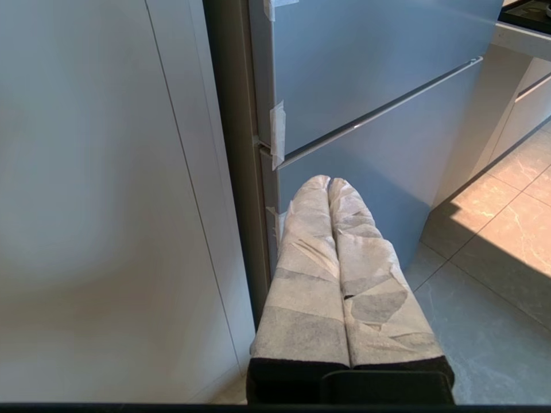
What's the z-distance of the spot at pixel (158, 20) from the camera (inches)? ~17.0 inches
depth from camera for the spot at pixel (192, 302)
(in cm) ~77.3 centimetres
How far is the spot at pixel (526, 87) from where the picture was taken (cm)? ~144.1 centimetres
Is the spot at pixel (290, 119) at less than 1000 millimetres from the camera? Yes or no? yes
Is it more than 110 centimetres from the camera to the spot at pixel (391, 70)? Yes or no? no
